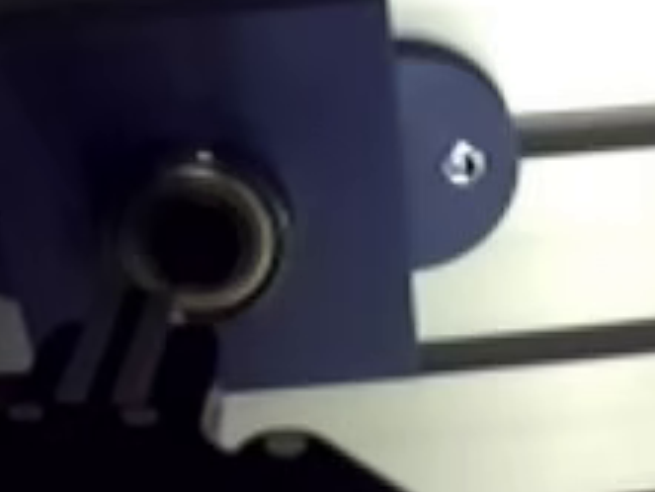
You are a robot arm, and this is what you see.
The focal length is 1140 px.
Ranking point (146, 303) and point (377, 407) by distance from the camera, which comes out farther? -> Point (377, 407)
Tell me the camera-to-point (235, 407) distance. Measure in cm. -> Approximately 25.1 cm
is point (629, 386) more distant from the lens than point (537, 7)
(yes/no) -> Yes
